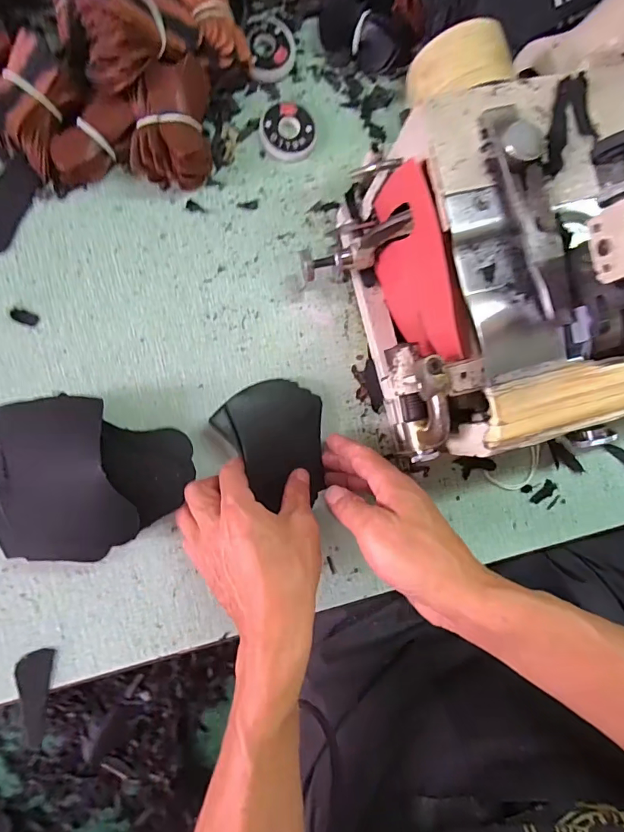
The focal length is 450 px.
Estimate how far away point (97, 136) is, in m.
0.341
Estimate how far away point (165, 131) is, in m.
0.341
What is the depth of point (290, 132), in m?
0.387
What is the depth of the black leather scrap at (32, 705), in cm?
35.4
